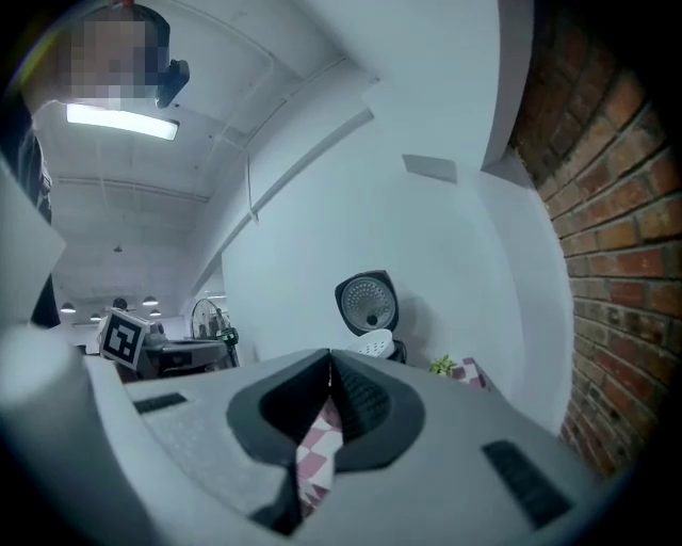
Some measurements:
**The point at (360,208) vs the point at (200,367): is the first one farther from the camera? (yes/no)**
yes

**How much larger is the depth of the point at (279,179) than that of the point at (442,193)? (in cm)**
52.4 cm

**Compare the depth of the point at (444,358) and the point at (319,164). Which is farther?**
the point at (319,164)

**Distance of the point at (282,328) from the lens? (in cm)**
114.5 cm

**What is the distance between the point at (279,179) and the point at (360,208), measured point to point? (in cm)**
73.7 cm

**Estimate the true distance between the point at (200,367) and the point at (319,164). (in cm)**
116.3 cm

